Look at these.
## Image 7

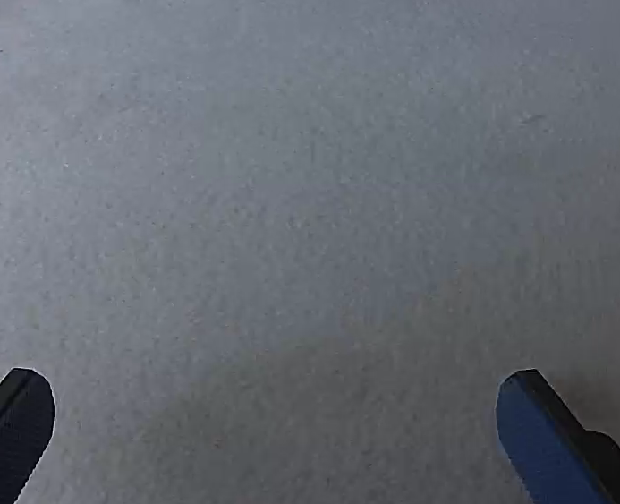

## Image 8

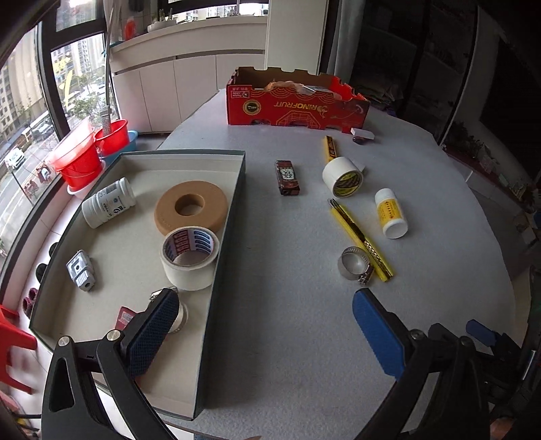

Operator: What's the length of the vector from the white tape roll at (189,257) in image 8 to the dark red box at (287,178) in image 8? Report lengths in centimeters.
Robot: 15.6
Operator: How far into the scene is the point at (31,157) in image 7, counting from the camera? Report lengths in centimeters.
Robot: 16.2
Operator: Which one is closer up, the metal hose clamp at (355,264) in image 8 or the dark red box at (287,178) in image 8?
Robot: metal hose clamp
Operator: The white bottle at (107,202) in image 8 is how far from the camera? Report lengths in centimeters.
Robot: 19.0
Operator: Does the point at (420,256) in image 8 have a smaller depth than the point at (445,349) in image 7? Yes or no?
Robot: No.
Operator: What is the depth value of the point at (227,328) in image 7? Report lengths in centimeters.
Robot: 13.2
